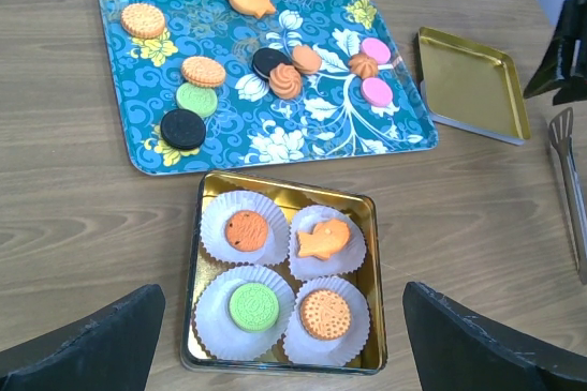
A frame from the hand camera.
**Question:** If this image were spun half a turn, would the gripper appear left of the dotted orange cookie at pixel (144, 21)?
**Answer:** yes

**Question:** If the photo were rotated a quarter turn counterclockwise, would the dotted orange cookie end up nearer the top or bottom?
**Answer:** bottom

